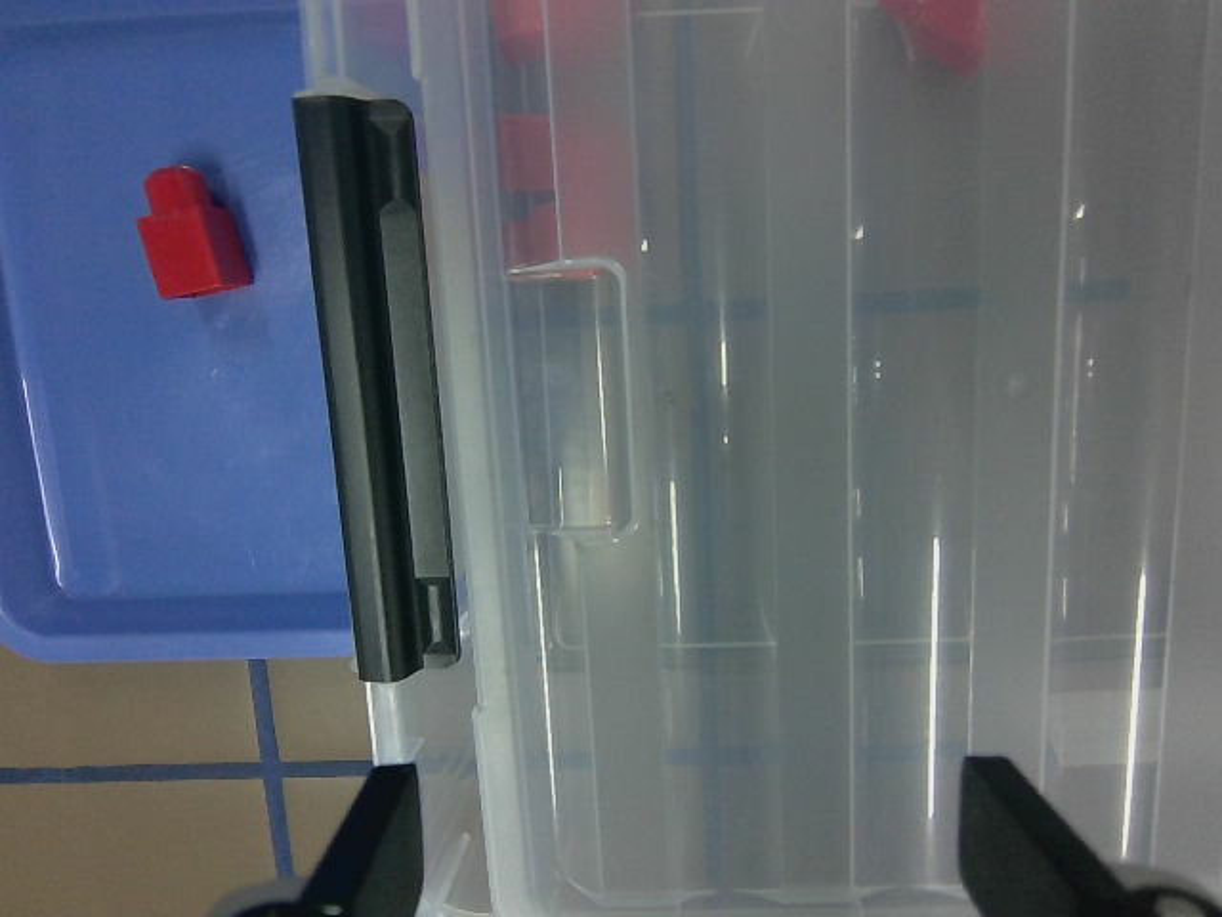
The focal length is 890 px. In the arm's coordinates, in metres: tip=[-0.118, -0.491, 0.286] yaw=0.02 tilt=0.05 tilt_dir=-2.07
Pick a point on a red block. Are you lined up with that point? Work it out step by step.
Red block: at (188, 234)
Going straight down, the gripper lands at: (658, 487)
Error right in the image ≈ -0.214 m
Error up in the image ≈ 0.127 m
Image right, in the arm's axes = (cos(yaw), sin(yaw)) = (cos(0.02), sin(0.02)) = (1.000, 0.020)
Image up, in the arm's axes = (-sin(yaw), cos(yaw)) = (-0.020, 1.000)
Move = error right * image right + error up * image up = -0.214 * (1.000, 0.020) + 0.127 * (-0.020, 1.000) = (-0.217, 0.123) m
Target = tip + move = (-0.118, -0.491) + (-0.217, 0.123) = (-0.335, -0.368) m
Length of the move = sqrt((-0.217)^2 + 0.123^2) = 0.249 m
Lined up (within 0.02 m)? 0.249 >= 0.02, so no
